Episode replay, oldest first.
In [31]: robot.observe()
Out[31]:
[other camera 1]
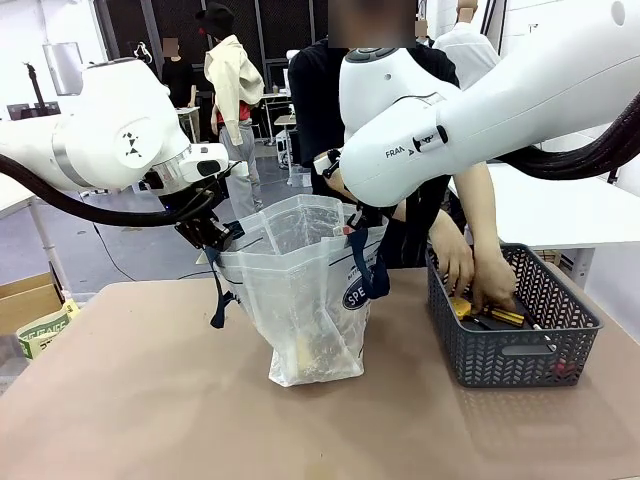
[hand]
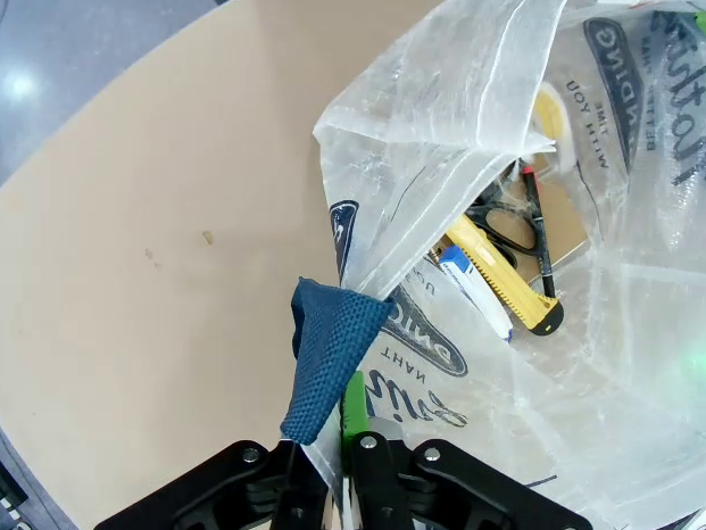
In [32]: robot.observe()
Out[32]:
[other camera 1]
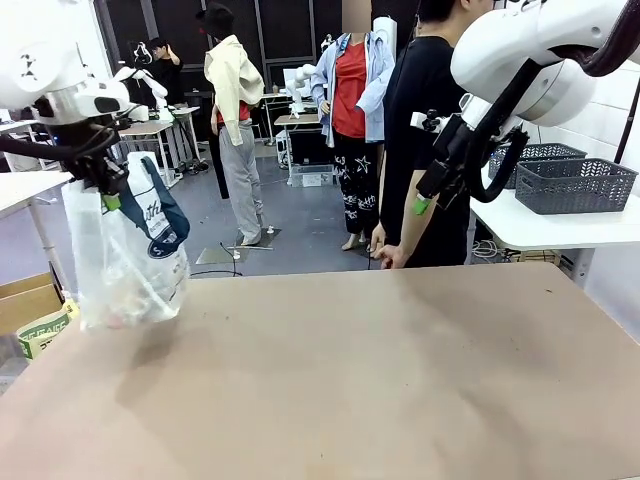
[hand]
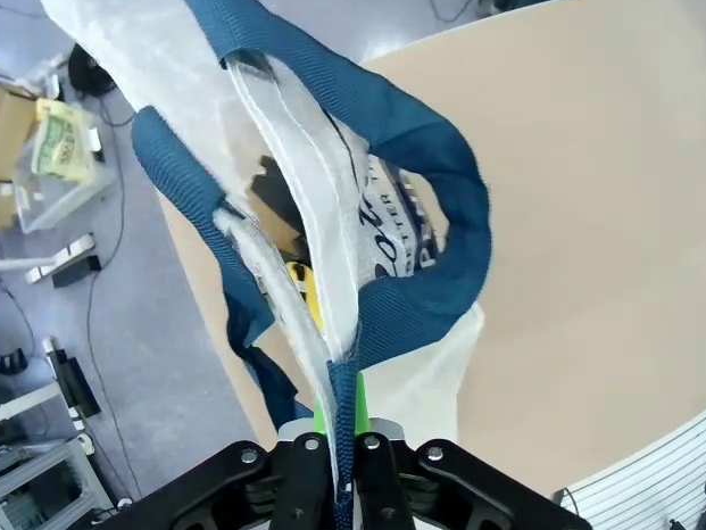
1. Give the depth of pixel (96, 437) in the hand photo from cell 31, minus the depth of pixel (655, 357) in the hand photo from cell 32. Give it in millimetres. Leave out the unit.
-60
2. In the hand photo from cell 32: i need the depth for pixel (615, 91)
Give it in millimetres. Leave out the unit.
393
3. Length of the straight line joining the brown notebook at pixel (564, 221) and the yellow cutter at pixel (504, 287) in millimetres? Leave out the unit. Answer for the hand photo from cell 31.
85
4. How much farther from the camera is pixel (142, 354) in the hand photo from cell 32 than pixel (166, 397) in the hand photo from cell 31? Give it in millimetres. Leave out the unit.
1146
